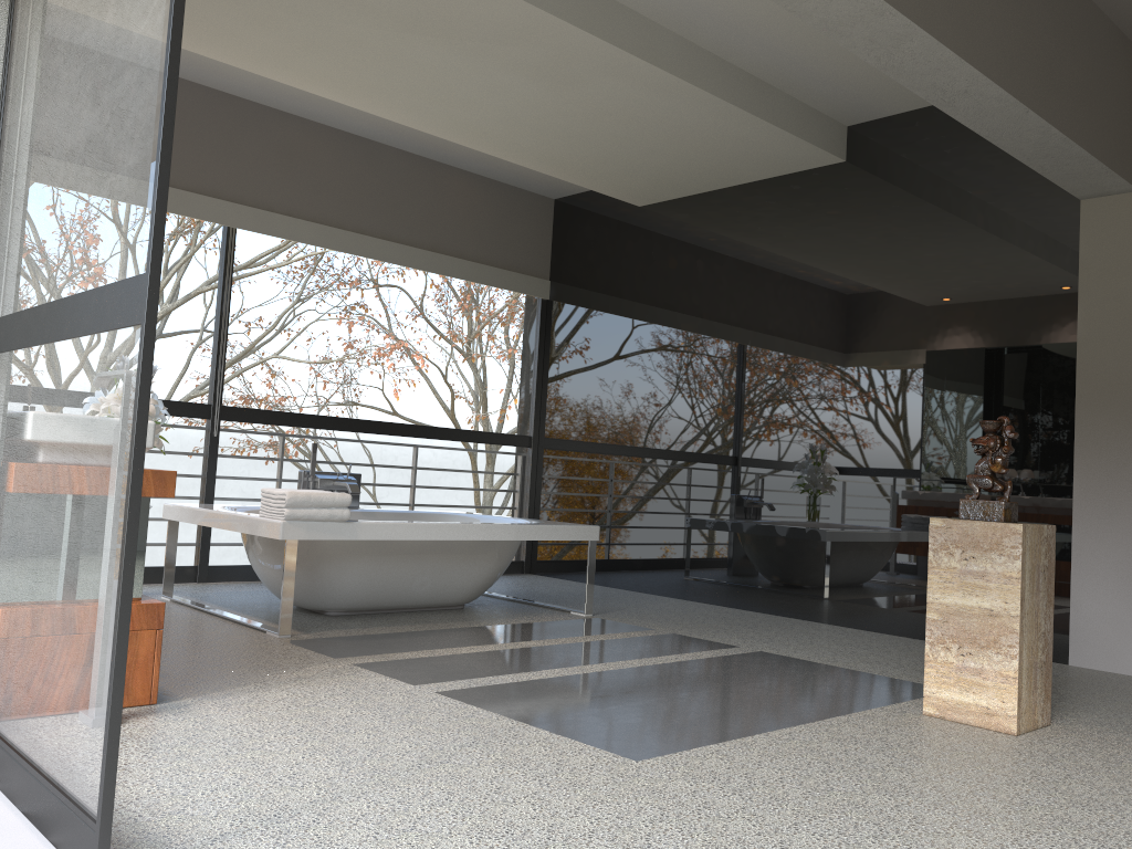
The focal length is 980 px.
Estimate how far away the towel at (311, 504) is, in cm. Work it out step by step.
Endpoints: (260, 503), (350, 505)
Physical size: about 40.6 cm
Size in pixels = sqrt((350 - 260)^2 + (505 - 503)^2) = 90 px
Depth = focal length * physical size / size in pixels = 980 * 40.6 / 90 = 442.1 cm
